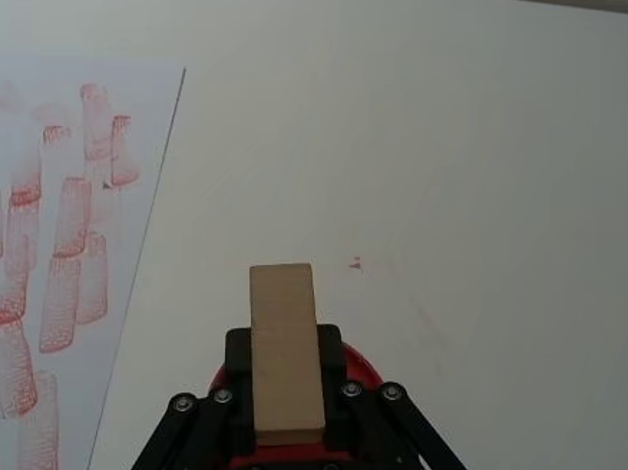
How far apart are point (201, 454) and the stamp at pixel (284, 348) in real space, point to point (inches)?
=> It comes to 1.4 inches.
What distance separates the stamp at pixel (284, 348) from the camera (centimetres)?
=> About 16.1 centimetres.
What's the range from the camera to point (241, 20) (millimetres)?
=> About 315 millimetres.
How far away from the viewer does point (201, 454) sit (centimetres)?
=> Maybe 13.9 centimetres.
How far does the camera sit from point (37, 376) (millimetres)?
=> It's 207 millimetres away.
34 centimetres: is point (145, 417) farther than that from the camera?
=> No
